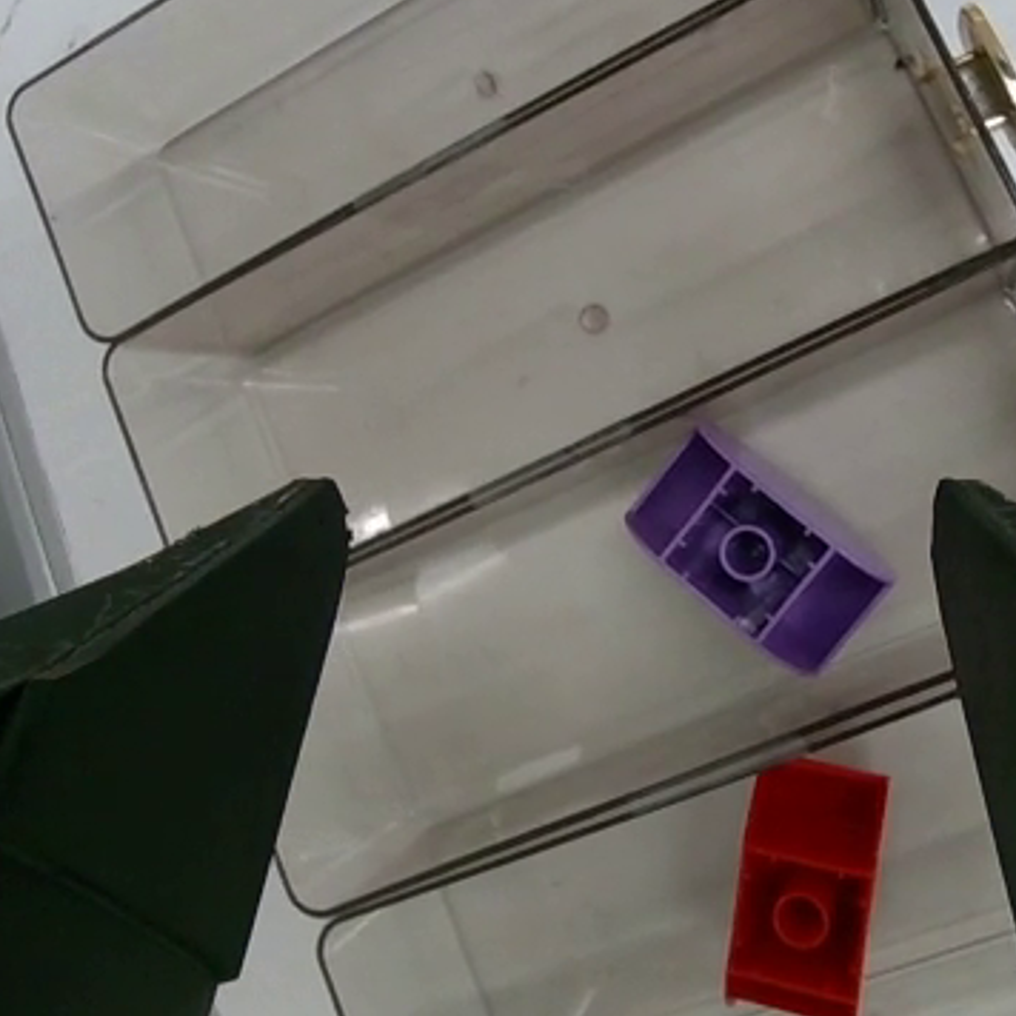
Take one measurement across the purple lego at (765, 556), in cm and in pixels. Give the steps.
Physical size ≈ 6.2 cm
Edges: (662, 471), (854, 629)
Size in the image = √((854 - 662)² + (629 - 471)²) = 249 px
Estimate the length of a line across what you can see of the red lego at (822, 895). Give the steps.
Physical size ≈ 3.2 cm
Edges: (737, 884), (873, 902)
Size in the image = √((873 - 737)² + (902 - 884)²) = 137 px
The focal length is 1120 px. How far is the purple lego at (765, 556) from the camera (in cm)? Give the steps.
Distance from the camera = focal length × physical size / size in the image = 1120 × 6.2 / 249 = 27.9 cm
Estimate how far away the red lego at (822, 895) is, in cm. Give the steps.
Distance from the camera = focal length × physical size / size in the image = 1120 × 3.2 / 137 = 26.2 cm
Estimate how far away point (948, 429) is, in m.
0.298
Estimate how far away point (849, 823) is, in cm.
26.7
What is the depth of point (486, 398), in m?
0.331
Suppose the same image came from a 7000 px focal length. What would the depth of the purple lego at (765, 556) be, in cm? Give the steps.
Distance from the camera = focal length × physical size / size in the image = 7000 × 6.2 / 249 = 174.3 cm
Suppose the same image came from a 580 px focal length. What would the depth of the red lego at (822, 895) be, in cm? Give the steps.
Distance from the camera = focal length × physical size / size in the image = 580 × 3.2 / 137 = 13.5 cm
